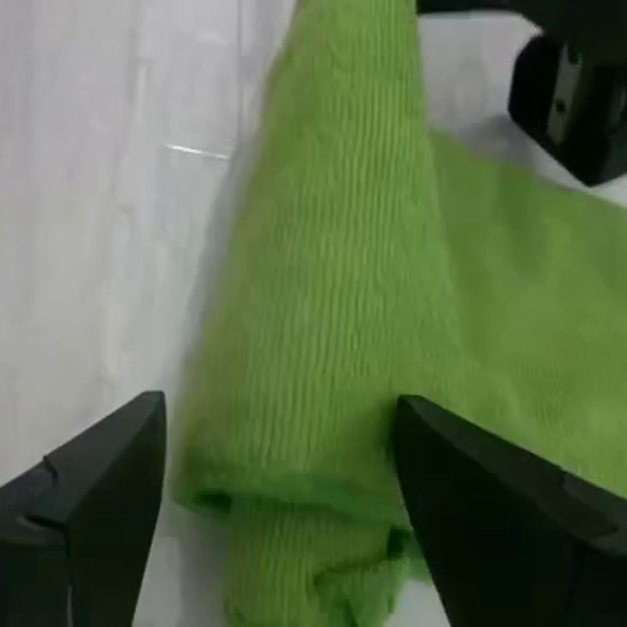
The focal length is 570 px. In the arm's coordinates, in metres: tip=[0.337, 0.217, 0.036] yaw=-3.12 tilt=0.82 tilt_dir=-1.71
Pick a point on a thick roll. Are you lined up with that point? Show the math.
Thick roll: at (326, 296)
Spot straight below the gripper: (284, 414)
Offset right in the image: about 0.010 m
Offset up in the image: about 0.026 m
Image right, in the arm's axes = (cos(yaw), sin(yaw)) = (cos(-3.12), sin(-3.12)) = (-1.000, -0.022)
Image up, in the arm's axes = (-sin(yaw), cos(yaw)) = (0.022, -1.000)
Move = offset right * image right + offset up * image up = 0.010 * (-1.000, -0.022) + 0.026 * (0.022, -1.000) = (-0.009, -0.026) m
New position = tip + move = (0.337, 0.217) + (-0.009, -0.026) = (0.328, 0.191) m
Length of the move = sqrt((-0.009)^2 + (-0.026)^2) = 0.028 m
Lined up (within 0.02 m)? 0.028 >= 0.02, so no
